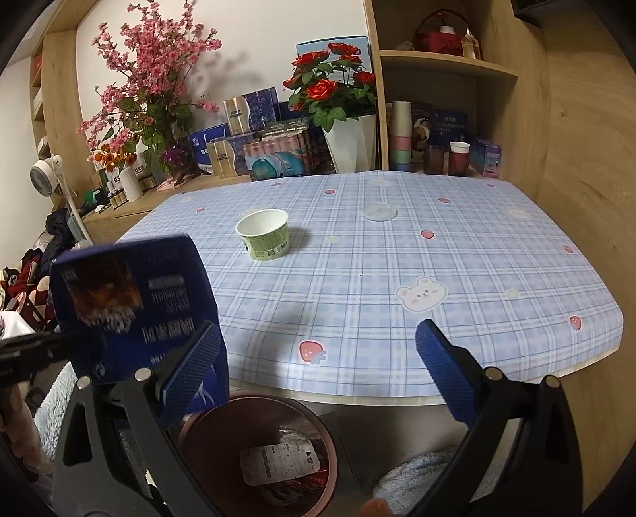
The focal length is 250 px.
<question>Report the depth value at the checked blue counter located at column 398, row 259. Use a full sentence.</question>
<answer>The scene depth at the checked blue counter located at column 398, row 259 is 34.5 centimeters.</answer>
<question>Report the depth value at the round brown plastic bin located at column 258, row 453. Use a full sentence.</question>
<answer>The scene depth at the round brown plastic bin located at column 258, row 453 is 40.1 centimeters.</answer>
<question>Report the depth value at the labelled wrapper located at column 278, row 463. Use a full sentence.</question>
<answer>The scene depth at the labelled wrapper located at column 278, row 463 is 37.3 centimeters.</answer>
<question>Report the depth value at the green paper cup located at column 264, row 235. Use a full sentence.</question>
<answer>The scene depth at the green paper cup located at column 264, row 235 is 34.7 centimeters.</answer>
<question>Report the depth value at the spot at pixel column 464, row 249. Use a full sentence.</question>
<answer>The scene depth at the spot at pixel column 464, row 249 is 34.0 centimeters.</answer>
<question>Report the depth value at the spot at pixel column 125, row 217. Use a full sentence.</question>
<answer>The scene depth at the spot at pixel column 125, row 217 is 97.3 centimeters.</answer>
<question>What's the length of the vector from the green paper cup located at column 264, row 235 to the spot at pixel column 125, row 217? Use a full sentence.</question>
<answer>As the crow flies, the green paper cup located at column 264, row 235 to the spot at pixel column 125, row 217 is 113.2 centimeters.</answer>
